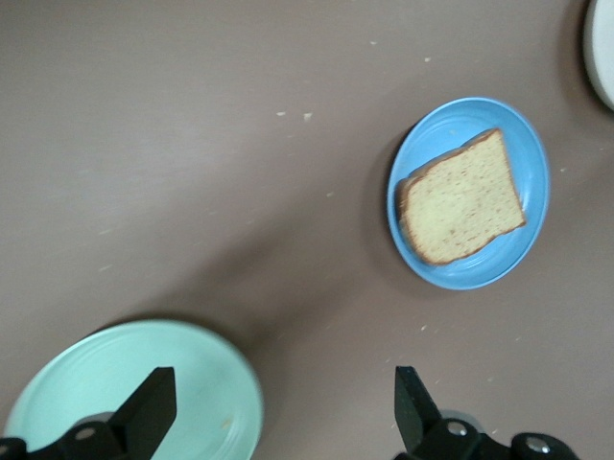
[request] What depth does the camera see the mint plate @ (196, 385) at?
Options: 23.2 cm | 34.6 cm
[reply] 34.6 cm
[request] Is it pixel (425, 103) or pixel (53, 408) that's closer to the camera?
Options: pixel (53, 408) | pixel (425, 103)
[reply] pixel (53, 408)
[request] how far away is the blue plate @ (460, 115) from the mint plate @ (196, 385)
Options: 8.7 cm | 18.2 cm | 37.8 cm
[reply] 37.8 cm
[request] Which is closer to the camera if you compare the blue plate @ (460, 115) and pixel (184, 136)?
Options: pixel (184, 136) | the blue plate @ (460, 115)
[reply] pixel (184, 136)
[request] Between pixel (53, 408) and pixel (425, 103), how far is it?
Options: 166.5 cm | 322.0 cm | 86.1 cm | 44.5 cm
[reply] 44.5 cm
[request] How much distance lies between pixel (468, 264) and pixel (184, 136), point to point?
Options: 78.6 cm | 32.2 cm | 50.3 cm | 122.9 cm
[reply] 32.2 cm
